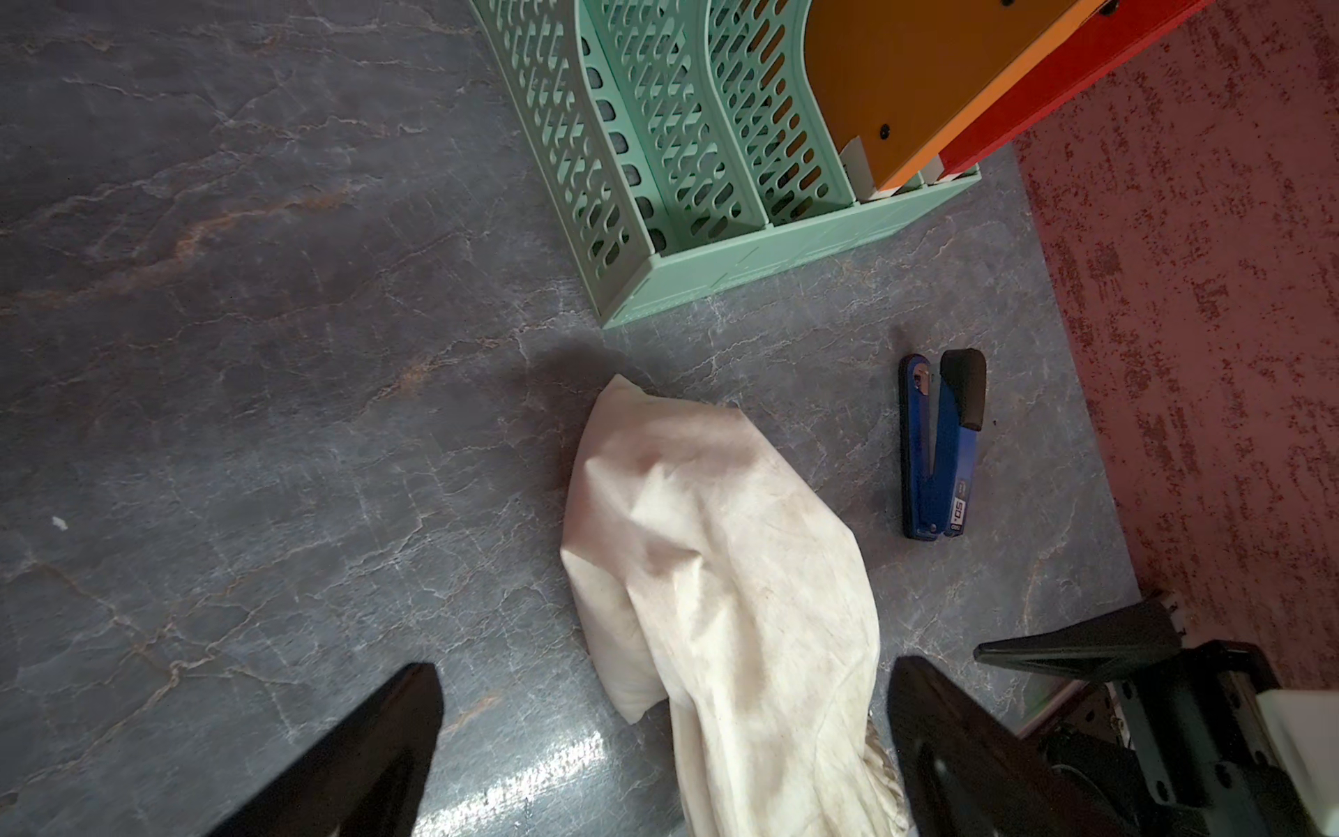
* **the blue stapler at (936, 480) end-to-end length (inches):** 5.6
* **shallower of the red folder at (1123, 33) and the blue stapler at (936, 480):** red folder
